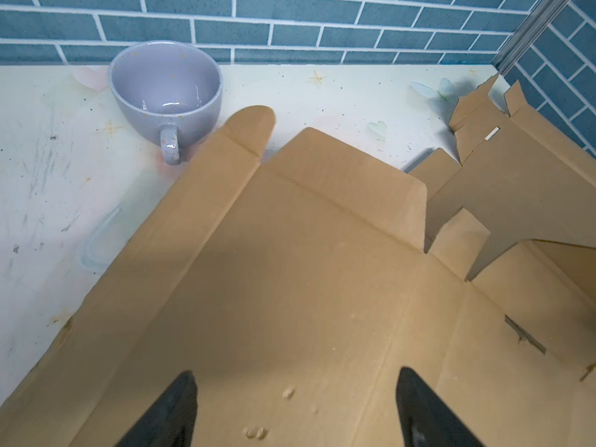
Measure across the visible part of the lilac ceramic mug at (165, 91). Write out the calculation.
Actual size ≈ 12.3 cm
Edge pixels: (132, 124), (205, 53)
Size in the image = √((205 − 132)² + (124 − 53)²) = 102 px
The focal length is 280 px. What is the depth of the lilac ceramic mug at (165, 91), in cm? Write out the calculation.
Distance = focal length × actual size ÷ size in the image = 280 × 12.3 ÷ 102 = 33.8 cm
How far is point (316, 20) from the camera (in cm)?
48.7
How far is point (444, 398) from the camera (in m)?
0.218
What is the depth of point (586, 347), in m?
0.262
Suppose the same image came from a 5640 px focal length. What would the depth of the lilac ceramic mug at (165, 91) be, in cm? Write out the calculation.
Distance = focal length × actual size ÷ size in the image = 5640 × 12.3 ÷ 102 = 680.1 cm
